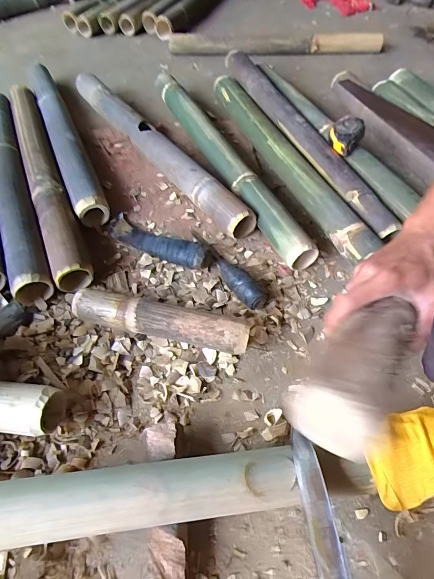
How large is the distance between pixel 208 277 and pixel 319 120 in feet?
1.381

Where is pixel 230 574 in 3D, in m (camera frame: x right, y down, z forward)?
(0.014, 0.295, 0.361)

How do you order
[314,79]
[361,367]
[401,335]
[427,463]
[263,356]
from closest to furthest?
[361,367]
[401,335]
[427,463]
[263,356]
[314,79]

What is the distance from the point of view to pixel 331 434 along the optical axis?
266 mm

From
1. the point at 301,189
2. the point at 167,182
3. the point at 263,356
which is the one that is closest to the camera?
the point at 263,356

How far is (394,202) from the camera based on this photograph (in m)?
0.606

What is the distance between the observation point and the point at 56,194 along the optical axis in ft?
2.004

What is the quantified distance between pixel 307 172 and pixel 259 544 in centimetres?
57.0

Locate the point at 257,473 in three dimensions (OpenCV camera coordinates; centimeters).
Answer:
(4.0, 18.3, 34.7)

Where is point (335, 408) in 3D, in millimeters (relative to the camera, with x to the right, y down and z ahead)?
(86, 87, 253)

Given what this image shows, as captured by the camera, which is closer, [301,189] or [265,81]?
[301,189]

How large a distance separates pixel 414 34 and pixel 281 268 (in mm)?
990

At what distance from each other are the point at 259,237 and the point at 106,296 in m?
0.286

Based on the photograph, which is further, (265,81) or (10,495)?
(265,81)

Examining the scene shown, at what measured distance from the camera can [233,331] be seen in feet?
1.517

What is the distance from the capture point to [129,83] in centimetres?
98.8

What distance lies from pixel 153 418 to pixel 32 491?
15.4 cm

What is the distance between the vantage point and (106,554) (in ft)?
1.222

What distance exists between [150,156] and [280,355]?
0.485 m

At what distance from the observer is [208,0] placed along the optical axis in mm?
1320

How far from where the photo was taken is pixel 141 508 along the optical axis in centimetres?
32.8

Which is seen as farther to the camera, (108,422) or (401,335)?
(108,422)

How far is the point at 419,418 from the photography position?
1.228 feet
